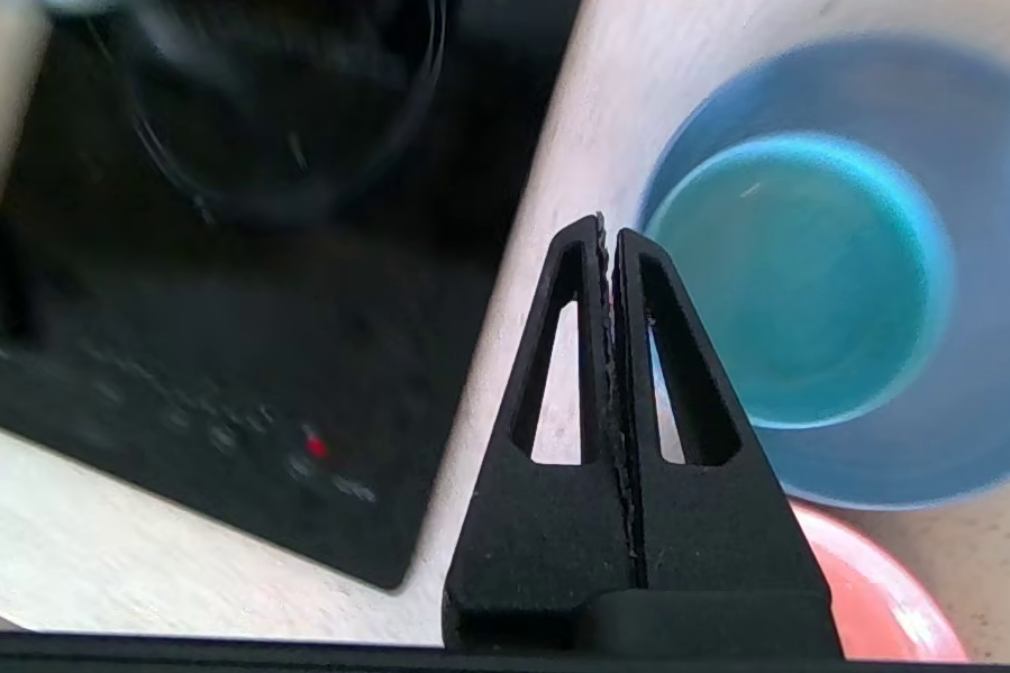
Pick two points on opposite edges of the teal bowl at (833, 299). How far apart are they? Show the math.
True size ≈ 12.0 cm
Edge pixels: (745, 140), (889, 401)
Size in the image = √((889 - 745)² + (401 - 140)²) = 298 px
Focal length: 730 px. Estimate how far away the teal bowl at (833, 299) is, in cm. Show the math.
Depth = focal length × true size / size in the image = 730 × 12.0 / 298 = 29.4 cm
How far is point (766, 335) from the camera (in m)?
0.319
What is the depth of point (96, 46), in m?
0.407
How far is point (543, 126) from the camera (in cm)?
36.2
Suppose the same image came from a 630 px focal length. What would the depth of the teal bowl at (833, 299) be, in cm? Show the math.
Depth = focal length × true size / size in the image = 630 × 12.0 / 298 = 25.4 cm
